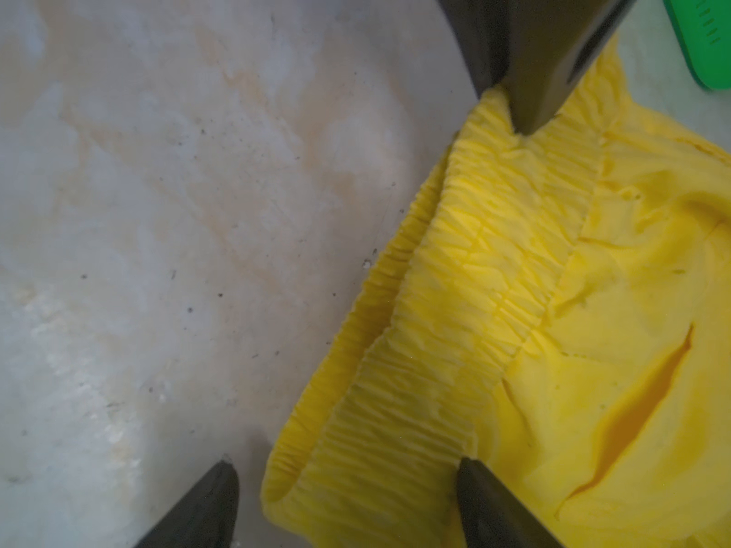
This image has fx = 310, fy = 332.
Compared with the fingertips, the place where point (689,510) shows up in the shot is lower.
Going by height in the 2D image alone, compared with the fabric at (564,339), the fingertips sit lower.
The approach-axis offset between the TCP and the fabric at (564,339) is 3.1cm.
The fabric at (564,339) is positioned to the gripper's right.
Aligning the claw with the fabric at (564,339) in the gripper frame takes 7.3cm right and 2.1cm up.
